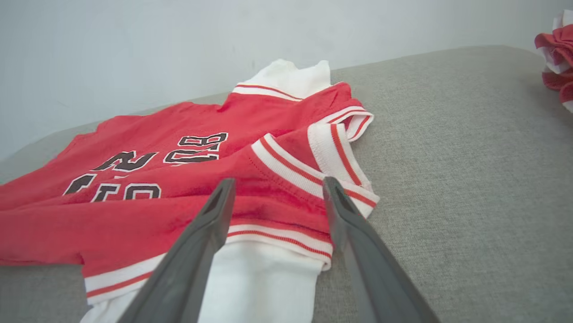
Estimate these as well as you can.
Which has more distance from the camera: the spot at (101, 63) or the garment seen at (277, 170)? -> the spot at (101, 63)
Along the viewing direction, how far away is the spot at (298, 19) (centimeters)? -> about 47.2 cm
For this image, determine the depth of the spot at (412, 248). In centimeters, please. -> about 13.1 cm
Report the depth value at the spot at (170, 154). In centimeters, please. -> about 24.4 cm
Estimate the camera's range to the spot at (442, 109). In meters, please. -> about 0.216 m
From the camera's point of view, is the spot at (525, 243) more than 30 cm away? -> no
